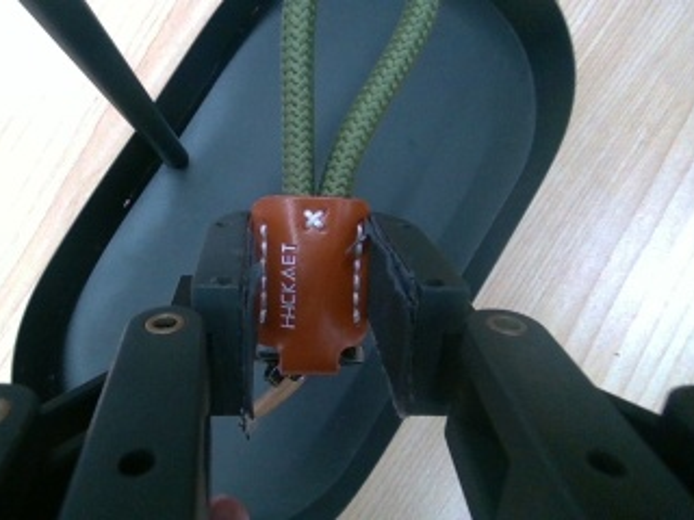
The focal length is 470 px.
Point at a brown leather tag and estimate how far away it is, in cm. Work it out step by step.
Pixel: (309, 287)
Edges: (309, 196), (309, 373)
Apparent size = 373 - 196 = 177 px
Real size ≈ 3.6 cm
Distance = focal length × real size / apparent size = 470 × 3.6 / 177 = 9.6 cm
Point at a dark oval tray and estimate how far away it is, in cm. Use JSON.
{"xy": [493, 98], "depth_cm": 21.8}
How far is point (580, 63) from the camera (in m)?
0.22
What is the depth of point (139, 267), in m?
0.22
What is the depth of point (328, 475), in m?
0.21
